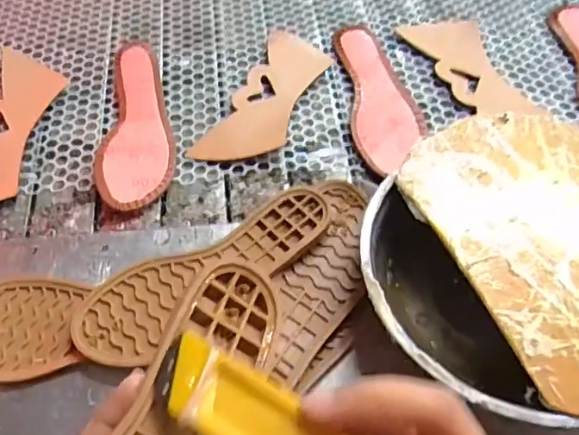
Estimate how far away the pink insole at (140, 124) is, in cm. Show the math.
Edges: (150, 48), (115, 209)
Real size ≈ 17.9 cm
Size in the image = √((150 − 115)² + (209 − 48)²) = 165 px
Focal length ≈ 500 px
Distance from the camera = focal length × real size ÷ size in the image = 500 × 17.9 ÷ 165 = 54.2 cm
